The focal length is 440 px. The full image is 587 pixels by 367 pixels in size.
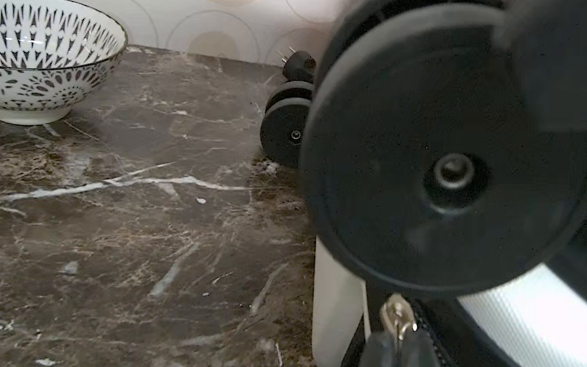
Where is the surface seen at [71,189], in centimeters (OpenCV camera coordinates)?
(-13.2, -0.1, 31.9)

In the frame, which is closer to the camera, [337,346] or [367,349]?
[367,349]

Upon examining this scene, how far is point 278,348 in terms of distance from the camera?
0.264 meters

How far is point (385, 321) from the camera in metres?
0.110

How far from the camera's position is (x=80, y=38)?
383 mm

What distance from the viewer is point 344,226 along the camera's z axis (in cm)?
8.4

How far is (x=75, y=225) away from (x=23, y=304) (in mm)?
51

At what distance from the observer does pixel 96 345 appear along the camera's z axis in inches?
9.84

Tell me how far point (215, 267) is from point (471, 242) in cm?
22.8

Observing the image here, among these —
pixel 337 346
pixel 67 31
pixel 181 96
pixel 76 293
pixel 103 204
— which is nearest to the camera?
pixel 337 346

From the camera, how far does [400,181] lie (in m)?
0.078

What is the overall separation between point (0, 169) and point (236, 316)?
0.561 ft

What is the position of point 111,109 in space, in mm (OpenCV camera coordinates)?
(-139, -59, 390)

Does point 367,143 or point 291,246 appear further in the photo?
point 291,246

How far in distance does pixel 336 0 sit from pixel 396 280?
0.506 metres

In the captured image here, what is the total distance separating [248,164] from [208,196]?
0.166ft

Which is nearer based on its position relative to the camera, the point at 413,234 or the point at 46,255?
the point at 413,234

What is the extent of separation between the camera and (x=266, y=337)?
267 millimetres

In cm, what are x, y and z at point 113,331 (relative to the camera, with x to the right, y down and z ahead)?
(-8.2, 6.4, 25.6)

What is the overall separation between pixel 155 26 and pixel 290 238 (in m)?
0.312

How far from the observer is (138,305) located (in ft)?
0.880

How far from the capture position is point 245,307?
27.8 cm

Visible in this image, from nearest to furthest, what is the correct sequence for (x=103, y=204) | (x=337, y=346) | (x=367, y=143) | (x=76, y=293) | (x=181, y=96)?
(x=367, y=143)
(x=337, y=346)
(x=76, y=293)
(x=103, y=204)
(x=181, y=96)
